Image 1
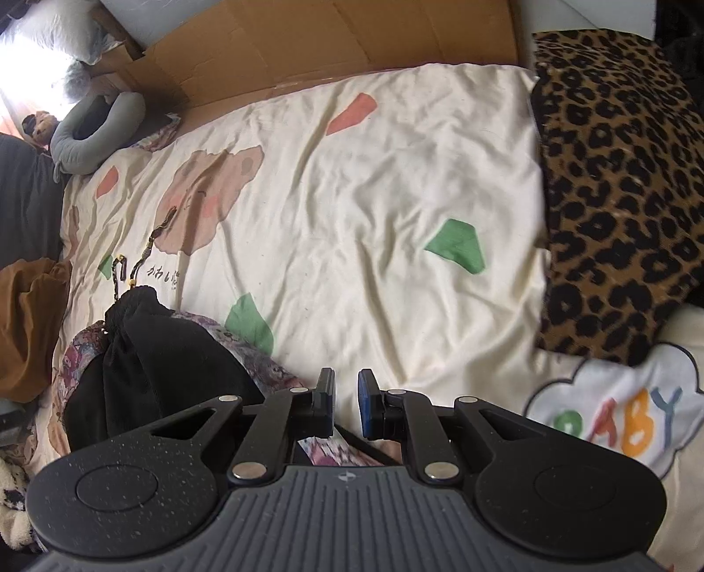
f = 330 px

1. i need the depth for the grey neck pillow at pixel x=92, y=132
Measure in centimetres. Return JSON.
{"answer_cm": 53.7}
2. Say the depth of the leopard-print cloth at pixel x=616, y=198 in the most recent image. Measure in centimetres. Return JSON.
{"answer_cm": 16.6}
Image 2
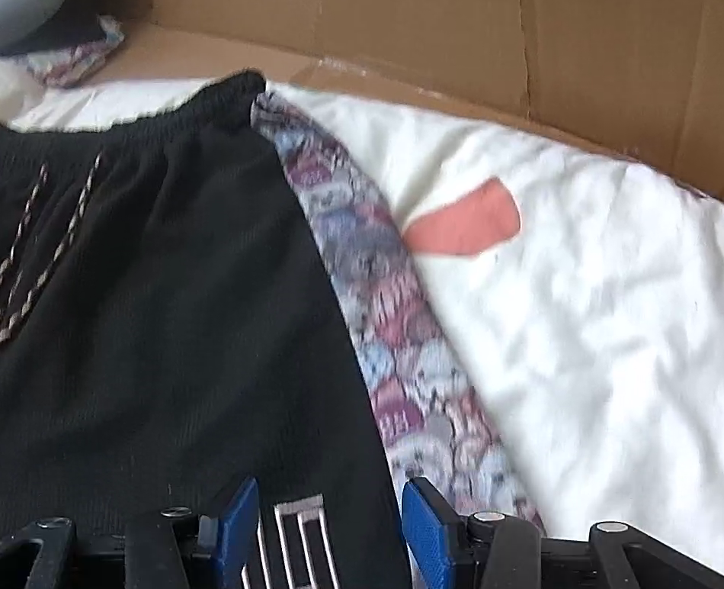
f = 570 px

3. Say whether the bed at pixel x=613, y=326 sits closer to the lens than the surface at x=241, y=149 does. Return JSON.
{"answer": true}
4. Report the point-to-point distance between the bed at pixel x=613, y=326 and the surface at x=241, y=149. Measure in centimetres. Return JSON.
{"answer_cm": 26.8}
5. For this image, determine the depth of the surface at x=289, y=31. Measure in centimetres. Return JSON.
{"answer_cm": 53.1}
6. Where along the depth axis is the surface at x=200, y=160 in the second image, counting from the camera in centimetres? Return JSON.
{"answer_cm": 38.6}
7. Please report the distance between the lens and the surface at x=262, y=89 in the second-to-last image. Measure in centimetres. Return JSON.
{"answer_cm": 55.5}
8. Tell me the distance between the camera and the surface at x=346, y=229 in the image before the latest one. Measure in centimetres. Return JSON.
{"answer_cm": 30.4}
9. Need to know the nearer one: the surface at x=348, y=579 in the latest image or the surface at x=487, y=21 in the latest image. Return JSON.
{"answer": "surface at x=348, y=579 in the latest image"}
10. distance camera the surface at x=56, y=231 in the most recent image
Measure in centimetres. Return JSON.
{"answer_cm": 35.1}
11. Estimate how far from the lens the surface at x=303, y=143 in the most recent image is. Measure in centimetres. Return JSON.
{"answer_cm": 37.5}
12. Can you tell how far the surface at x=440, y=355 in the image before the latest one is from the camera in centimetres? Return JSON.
{"answer_cm": 22.9}
